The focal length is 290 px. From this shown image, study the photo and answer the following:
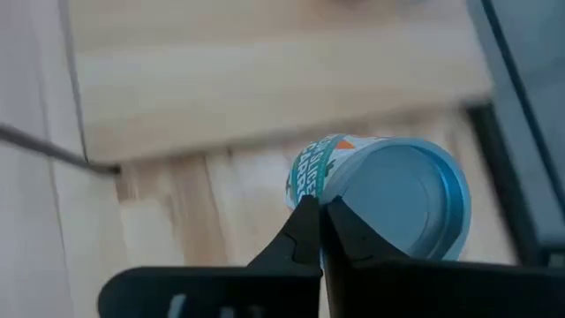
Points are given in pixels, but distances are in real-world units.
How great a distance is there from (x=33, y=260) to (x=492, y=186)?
46.0 cm

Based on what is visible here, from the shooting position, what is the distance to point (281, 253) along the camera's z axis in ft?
0.204

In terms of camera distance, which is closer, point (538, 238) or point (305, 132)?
point (305, 132)

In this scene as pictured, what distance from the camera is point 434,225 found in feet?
0.413

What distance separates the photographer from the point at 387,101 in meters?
0.289

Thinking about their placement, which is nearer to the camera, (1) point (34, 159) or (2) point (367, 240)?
(2) point (367, 240)

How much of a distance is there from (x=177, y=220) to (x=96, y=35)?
0.547ft

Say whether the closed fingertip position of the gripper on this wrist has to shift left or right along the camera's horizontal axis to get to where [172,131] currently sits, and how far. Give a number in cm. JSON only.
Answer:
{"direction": "left", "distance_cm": 10.5}

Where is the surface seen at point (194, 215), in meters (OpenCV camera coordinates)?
(-0.086, 0.051, 0.255)

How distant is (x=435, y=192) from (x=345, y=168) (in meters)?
0.050

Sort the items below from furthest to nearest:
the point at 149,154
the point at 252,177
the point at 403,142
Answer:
the point at 252,177 > the point at 149,154 > the point at 403,142

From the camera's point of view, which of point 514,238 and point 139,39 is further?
point 514,238

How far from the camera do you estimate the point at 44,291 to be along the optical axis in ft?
0.711

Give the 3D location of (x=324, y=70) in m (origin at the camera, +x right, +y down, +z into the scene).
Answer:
(0.033, -0.088, 0.280)

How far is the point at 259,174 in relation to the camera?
277mm

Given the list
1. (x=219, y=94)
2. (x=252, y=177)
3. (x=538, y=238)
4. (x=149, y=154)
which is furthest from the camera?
(x=538, y=238)

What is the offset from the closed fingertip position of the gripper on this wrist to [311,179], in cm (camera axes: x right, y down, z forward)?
(-0.2, -1.0, 0.5)

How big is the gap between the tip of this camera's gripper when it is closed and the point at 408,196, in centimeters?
4.2

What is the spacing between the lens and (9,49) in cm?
25.3

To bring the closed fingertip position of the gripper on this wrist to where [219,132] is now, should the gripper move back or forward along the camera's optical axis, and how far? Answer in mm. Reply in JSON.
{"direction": "forward", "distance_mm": 126}

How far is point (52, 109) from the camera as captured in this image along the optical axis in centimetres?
24.7

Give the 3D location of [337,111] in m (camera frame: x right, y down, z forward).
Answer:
(0.045, -0.045, 0.272)

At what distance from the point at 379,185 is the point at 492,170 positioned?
305 millimetres

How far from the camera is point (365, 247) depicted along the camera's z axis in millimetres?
66

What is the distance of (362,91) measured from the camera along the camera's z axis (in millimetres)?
285

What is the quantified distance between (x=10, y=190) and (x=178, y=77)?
0.530ft

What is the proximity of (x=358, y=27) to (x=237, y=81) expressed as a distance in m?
0.149
